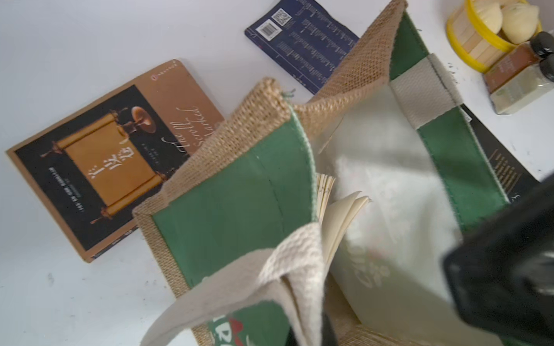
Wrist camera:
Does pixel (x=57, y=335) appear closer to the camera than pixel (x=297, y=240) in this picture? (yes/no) no
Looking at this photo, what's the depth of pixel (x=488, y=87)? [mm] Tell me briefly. Its depth is about 468 millimeters.
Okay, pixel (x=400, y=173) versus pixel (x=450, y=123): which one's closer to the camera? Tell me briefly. Pixel (x=450, y=123) sits closer.
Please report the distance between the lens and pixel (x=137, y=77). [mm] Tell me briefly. Roughly 361 millimeters.
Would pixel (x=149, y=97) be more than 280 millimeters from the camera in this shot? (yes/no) yes
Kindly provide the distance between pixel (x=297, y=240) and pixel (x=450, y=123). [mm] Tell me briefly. I'd say 145 millimeters.
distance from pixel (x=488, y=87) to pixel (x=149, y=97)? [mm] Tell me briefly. I get 594 millimeters.
